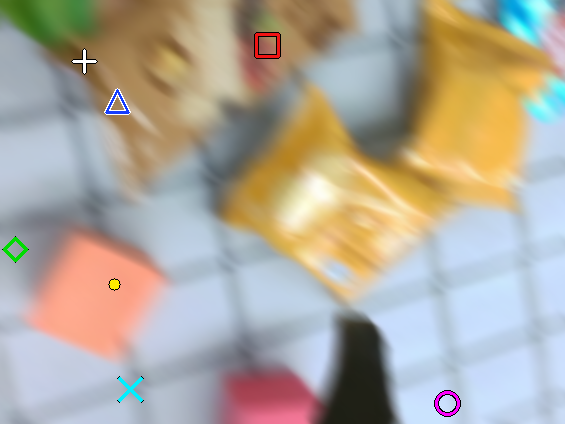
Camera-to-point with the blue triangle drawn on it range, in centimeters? 22.9 centimeters
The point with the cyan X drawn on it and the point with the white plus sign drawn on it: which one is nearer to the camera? the point with the white plus sign drawn on it
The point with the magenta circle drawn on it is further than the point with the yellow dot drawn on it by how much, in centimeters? 9.1 centimeters
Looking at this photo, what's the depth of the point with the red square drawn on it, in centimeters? 25.2 centimeters
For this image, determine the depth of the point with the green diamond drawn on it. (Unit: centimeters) 26.7 centimeters
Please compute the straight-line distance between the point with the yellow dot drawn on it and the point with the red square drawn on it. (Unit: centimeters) 10.8 centimeters
